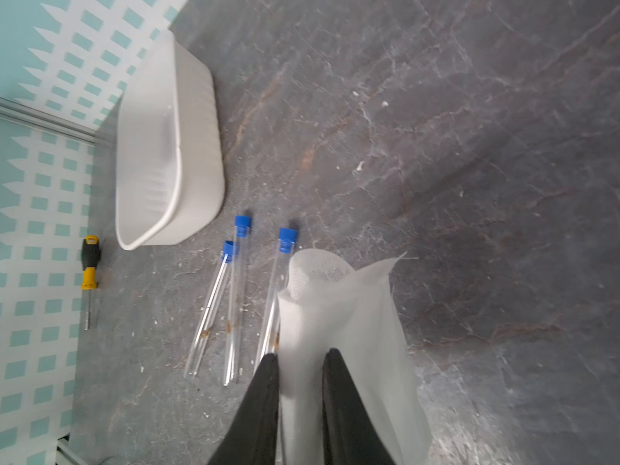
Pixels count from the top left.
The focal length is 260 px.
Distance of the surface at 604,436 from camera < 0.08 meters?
No.
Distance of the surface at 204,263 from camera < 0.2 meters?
No.
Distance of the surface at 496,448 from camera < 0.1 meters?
No.
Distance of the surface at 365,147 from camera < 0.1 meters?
No.
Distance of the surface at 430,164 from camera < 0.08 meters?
No.
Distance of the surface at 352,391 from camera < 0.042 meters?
No.
